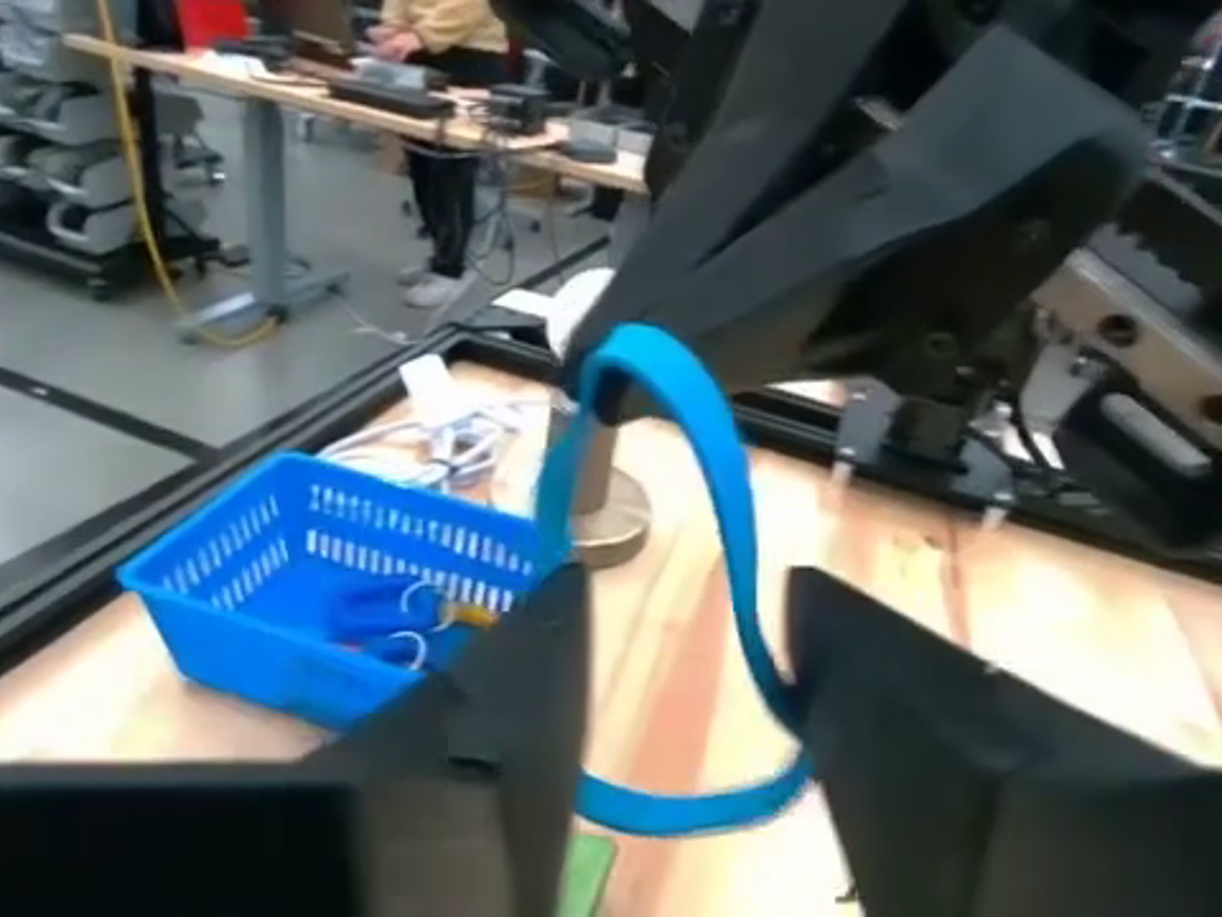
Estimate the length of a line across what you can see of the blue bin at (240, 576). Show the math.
Real size ≈ 12.9 cm
Edges: (193, 679), (441, 496)
Apparent size = √((441 − 193)² + (679 − 496)²) = 308 px
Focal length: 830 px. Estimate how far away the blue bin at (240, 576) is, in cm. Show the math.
Distance from the camera = focal length × real size ÷ apparent size = 830 × 12.9 ÷ 308 = 34.8 cm
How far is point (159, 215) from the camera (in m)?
2.597
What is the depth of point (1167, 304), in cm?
13.2
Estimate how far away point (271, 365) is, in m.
2.400
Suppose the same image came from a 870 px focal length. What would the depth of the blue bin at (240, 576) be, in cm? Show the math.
Distance from the camera = focal length × real size ÷ apparent size = 870 × 12.9 ÷ 308 = 36.4 cm
